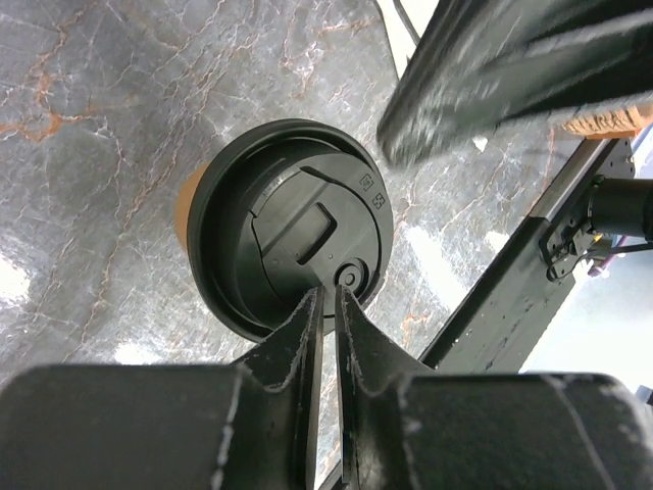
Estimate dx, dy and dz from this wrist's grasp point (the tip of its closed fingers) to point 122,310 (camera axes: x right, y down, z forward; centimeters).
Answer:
(-11.1, 1.6, 6.4)

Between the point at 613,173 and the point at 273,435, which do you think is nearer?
the point at 273,435

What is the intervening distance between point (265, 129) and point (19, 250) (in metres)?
0.137

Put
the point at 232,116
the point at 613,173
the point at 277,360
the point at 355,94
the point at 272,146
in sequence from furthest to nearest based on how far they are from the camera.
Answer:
the point at 613,173 → the point at 355,94 → the point at 232,116 → the point at 272,146 → the point at 277,360

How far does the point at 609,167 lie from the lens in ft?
1.528

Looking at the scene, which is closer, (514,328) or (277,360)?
(277,360)

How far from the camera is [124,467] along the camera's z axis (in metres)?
0.030

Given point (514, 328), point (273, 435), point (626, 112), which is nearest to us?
point (273, 435)

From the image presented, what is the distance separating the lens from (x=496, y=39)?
0.094m

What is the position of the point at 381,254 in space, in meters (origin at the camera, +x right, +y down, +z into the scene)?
(0.020, 0.003, 0.165)

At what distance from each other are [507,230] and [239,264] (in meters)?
0.330

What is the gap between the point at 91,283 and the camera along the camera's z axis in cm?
20.3

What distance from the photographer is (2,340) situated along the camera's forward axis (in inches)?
7.33

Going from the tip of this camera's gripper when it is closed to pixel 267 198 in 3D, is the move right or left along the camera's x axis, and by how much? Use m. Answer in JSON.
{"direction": "left", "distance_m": 0.019}

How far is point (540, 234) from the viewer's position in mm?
422

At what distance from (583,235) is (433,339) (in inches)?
9.10

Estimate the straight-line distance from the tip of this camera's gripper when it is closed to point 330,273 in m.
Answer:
0.009

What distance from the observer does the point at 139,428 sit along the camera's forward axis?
0.103 ft

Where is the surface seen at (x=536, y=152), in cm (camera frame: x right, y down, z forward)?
(20.3, -9.4, 39.7)

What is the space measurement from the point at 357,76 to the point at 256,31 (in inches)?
2.90

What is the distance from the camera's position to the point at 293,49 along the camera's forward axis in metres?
0.241

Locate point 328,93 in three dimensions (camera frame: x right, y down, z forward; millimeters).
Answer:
(-3, -99, 259)

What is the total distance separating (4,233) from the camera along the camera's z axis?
18.0cm

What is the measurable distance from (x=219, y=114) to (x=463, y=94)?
158 mm

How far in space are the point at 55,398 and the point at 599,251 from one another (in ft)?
1.899

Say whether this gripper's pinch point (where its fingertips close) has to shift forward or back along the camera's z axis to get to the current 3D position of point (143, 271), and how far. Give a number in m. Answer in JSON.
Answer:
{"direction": "forward", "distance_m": 0.066}
